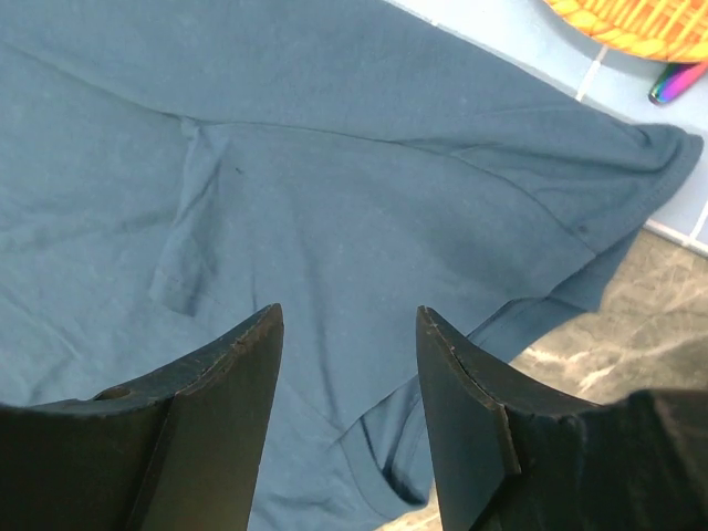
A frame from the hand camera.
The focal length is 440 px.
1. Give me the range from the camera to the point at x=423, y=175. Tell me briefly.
I'd estimate 9.0 inches.
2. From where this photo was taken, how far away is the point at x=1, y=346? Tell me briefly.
About 12.0 inches from the camera.
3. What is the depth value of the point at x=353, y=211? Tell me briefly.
Approximately 9.7 inches.
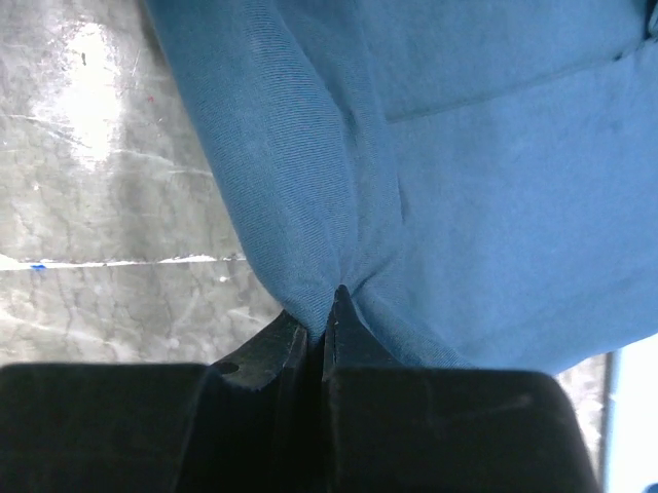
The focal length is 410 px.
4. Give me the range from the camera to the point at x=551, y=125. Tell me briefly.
I'd estimate 7.4 inches.
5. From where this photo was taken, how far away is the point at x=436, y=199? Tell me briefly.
About 6.9 inches from the camera.
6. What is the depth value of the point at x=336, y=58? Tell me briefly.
Approximately 5.8 inches.
